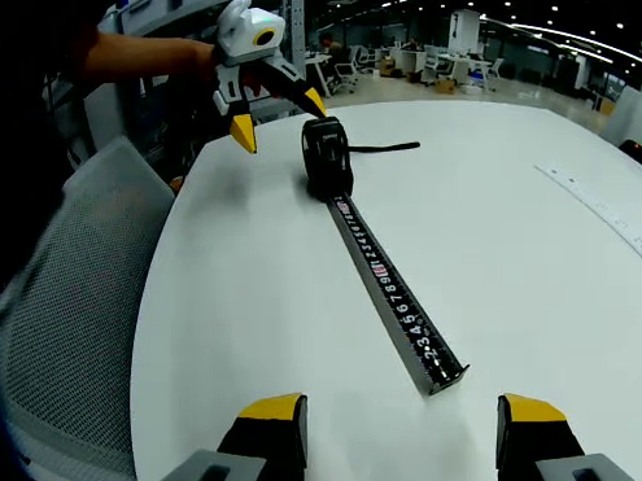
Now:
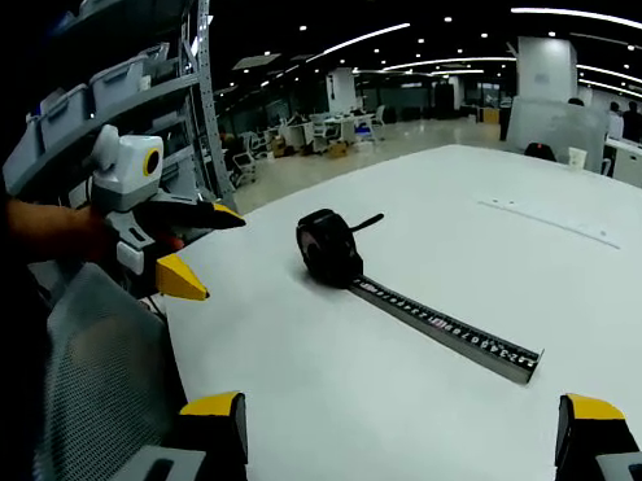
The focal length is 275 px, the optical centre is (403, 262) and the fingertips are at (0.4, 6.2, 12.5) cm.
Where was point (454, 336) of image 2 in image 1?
[384, 293]
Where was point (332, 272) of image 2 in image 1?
[315, 181]
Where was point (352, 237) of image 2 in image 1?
[347, 152]
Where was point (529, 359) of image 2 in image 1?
[448, 368]
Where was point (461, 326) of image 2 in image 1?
[400, 284]
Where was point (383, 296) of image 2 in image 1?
[349, 220]
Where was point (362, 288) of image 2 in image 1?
[337, 206]
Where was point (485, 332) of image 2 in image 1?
[420, 305]
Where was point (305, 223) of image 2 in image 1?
[306, 126]
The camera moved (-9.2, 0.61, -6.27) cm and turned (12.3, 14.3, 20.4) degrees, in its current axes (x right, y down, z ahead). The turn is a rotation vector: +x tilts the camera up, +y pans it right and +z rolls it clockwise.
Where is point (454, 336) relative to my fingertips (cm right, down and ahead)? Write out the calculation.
Same point in image 1: (384, 293)
Lens distortion: small
Without the rotation = (384, 293) rotated by (-12.3, -14.3, -20.4) degrees = (335, 375)
Parallax in x = 335 - 454 = -119 px
Pixels from centre = 335 - 403 = -68 px
Depth = (focal length * move right - pixels from centre * move ahead) / parallax = (275 * (-9.2) - (-68) * (-6.27)) / (-119) = (-2530 - 426.36) / (-119) = -2956.36 / (-119) = 24.8 cm
Right of the camera: about 4.8 cm
Down from the camera: about 7.0 cm
Offset = (right, down, depth) - fingertips = (4.8, 7.0, 24.8) - (0.4, 6.2, 12.5) = (4.4, 0.8, 12.3) cm
Between the fingers? no
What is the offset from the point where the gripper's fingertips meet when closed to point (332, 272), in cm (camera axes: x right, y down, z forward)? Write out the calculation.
Same point in image 1: (315, 181)
Lens distortion: small
Without the rotation = (315, 181) rotated by (-12.3, -14.3, -20.4) degrees = (220, 287)
Parallax in x = 220 - 332 = -112 px
Pixels from centre = 220 - 403 = -183 px
Depth = (focal length * move right - pixels from centre * move ahead) / parallax = (275 * (-9.2) - (-183) * (-6.27)) / (-112) = (-2530 - 1147.41) / (-112) = -3677.41 / (-112) = 32.8 cm
Right of the camera = (x - centre x) * depth / focal length = (332 - 403) * 32.8 / 275 = -8.5 cm
Down from the camera = (y - centre y) * depth / focal length = (272 - 262) * 32.8 / 275 = 1.2 cm
Offset = (right, down, depth) - fingertips = (-8.5, 1.2, 32.8) - (0.4, 6.2, 12.5) = (-8.9, -5.0, 20.3) cm
Between the fingers? no
